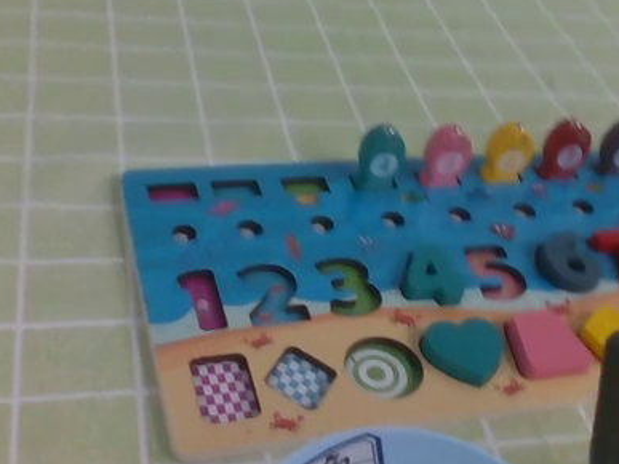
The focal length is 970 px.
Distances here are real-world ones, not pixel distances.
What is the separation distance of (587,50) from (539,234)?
24.4 centimetres

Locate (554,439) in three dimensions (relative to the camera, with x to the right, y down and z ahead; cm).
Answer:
(10.3, 8.7, 41.3)

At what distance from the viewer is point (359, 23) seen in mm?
674

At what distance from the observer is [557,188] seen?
547 mm

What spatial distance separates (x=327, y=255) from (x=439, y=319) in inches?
2.48

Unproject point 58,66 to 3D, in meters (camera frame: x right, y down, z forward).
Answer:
(-0.147, -0.097, 0.570)

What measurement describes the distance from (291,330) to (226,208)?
0.283 ft

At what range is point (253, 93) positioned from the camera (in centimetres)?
58.2

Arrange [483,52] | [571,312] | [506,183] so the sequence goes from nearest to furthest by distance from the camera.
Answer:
[571,312] → [506,183] → [483,52]

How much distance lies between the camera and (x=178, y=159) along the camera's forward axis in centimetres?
52.0

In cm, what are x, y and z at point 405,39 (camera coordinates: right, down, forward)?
(6.6, -13.4, 66.8)

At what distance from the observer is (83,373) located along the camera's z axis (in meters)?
0.40

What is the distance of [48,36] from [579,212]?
0.33m

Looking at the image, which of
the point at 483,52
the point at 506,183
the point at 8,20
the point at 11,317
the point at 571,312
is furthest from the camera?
the point at 483,52

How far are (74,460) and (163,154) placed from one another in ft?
0.65

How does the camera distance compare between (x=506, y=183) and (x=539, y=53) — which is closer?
(x=506, y=183)

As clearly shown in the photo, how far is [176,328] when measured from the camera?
0.42 meters

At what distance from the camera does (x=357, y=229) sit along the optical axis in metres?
0.49

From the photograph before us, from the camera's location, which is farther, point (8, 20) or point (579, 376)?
point (8, 20)

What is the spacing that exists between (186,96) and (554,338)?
255mm

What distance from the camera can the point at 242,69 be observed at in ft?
1.97

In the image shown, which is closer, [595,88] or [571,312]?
[571,312]

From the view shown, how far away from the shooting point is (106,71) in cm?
57.5
